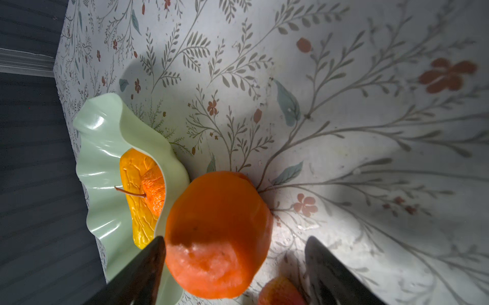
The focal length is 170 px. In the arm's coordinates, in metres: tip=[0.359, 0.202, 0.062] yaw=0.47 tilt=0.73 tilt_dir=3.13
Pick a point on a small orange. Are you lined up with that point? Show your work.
Small orange: pixel (218, 235)
Where the gripper would land, going straight down: (234, 246)
Offset right in the image ~ -0.004 m
Offset up in the image ~ 0.010 m
Image right, in the arm's axes = (cos(yaw), sin(yaw)) = (cos(0.47), sin(0.47)) = (0.892, 0.453)
Image up, in the arm's axes = (-sin(yaw), cos(yaw)) = (-0.453, 0.892)
Move = offset right * image right + offset up * image up = -0.004 * (0.892, 0.453) + 0.010 * (-0.453, 0.892) = (-0.008, 0.007) m
Goal = tip + move = (0.359, 0.202) + (-0.008, 0.007) = (0.351, 0.209) m
Distance to move = sqrt((-0.008)**2 + 0.007**2) = 0.011 m
Lined up (within 0.02 m)? 0.011 < 0.02, so yes
